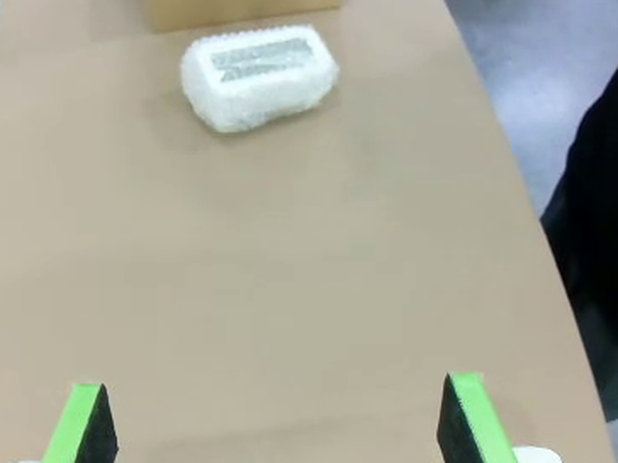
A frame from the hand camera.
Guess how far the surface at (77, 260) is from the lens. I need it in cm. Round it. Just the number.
57

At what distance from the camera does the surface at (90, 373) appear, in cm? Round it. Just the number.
51

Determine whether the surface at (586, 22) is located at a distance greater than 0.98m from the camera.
yep

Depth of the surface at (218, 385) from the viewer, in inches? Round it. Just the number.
20

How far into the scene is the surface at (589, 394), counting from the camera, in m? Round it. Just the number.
0.50

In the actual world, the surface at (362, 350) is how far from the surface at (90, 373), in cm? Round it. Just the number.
24

